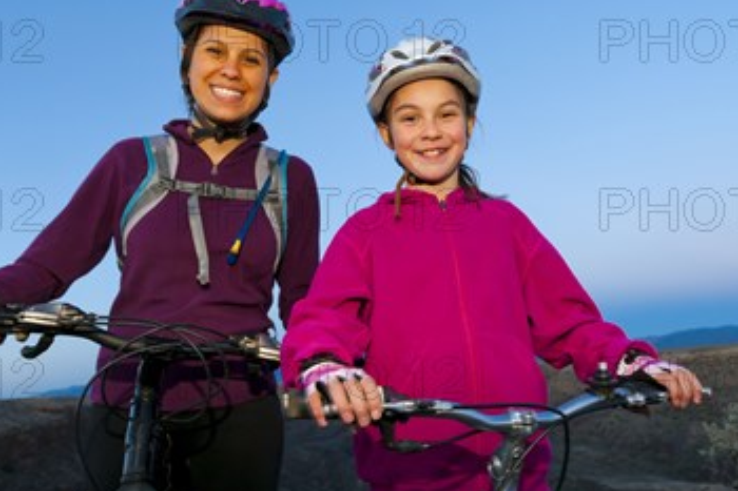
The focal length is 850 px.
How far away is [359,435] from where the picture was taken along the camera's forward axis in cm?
287

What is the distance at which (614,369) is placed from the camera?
258 centimetres

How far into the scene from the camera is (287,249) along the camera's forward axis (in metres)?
3.32

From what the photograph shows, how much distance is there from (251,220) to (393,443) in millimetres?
1298

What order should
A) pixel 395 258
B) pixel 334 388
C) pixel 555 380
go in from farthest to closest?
pixel 555 380, pixel 395 258, pixel 334 388

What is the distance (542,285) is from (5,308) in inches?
70.1

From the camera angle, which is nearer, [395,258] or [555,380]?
[395,258]

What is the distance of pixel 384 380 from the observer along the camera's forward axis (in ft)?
9.36

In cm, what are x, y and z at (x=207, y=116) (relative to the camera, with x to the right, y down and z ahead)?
(-63, -50, 331)

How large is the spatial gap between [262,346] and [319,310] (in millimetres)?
206

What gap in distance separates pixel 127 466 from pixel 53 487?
15.7 m

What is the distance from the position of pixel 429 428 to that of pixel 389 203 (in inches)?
33.3

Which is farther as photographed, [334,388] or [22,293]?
[22,293]

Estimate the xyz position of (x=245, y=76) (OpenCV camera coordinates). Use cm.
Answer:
(-48, -66, 335)

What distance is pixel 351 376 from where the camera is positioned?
2.08m

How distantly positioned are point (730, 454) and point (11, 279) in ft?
21.4

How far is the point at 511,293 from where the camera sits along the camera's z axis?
2.95 meters

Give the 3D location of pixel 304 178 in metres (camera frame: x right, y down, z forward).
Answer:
(-0.26, -0.27, 3.43)

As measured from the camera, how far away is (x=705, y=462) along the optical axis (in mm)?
19479

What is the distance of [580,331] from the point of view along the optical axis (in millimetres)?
2878

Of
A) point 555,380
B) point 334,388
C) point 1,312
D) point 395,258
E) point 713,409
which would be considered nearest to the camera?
point 334,388

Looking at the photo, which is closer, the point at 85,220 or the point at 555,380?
the point at 85,220

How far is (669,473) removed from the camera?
1944 cm
